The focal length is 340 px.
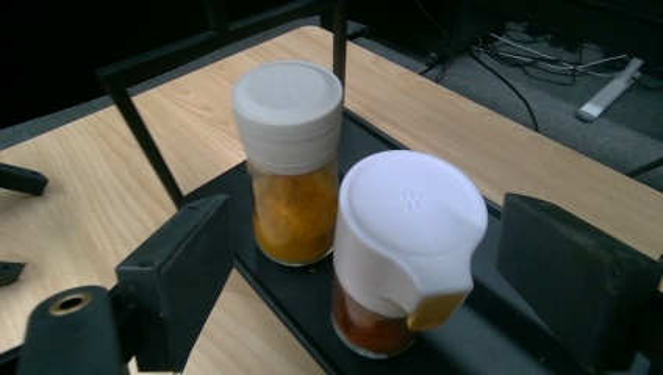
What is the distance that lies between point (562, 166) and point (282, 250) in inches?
12.07

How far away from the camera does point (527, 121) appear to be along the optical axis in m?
1.39

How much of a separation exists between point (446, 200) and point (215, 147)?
0.938ft

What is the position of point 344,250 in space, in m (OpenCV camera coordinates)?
(0.006, 0.026, 0.142)

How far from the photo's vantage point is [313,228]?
0.22 m

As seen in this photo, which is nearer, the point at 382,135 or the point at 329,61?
the point at 382,135

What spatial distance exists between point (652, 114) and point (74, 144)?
1.98m

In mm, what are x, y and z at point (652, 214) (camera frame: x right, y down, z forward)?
(300, 24, 313)

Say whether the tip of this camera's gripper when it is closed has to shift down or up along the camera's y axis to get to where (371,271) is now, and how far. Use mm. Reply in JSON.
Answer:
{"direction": "down", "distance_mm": 24}

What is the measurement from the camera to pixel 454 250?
122 millimetres

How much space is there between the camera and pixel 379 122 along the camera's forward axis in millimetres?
395

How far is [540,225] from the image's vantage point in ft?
0.27

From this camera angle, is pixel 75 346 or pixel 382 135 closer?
pixel 75 346

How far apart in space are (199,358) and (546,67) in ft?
6.45

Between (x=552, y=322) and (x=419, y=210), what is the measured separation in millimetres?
63

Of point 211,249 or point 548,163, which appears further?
point 548,163

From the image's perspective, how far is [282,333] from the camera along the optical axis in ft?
0.79

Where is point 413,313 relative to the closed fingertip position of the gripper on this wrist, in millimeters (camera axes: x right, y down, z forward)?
(21, 37, 11)

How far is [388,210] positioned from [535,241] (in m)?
0.06

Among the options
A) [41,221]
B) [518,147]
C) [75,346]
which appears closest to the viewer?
[75,346]

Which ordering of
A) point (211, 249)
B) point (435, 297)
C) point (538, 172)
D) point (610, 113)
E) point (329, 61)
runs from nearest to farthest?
point (211, 249) < point (435, 297) < point (538, 172) < point (329, 61) < point (610, 113)

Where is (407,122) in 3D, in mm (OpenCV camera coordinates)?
(90, -77, 396)

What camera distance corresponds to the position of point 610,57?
165.6cm

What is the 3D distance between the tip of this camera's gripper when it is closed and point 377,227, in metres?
0.02

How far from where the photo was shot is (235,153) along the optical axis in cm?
35.7

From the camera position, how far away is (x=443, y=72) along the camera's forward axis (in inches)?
63.10

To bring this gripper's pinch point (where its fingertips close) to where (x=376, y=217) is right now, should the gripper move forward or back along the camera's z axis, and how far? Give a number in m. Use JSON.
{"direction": "forward", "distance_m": 0.018}
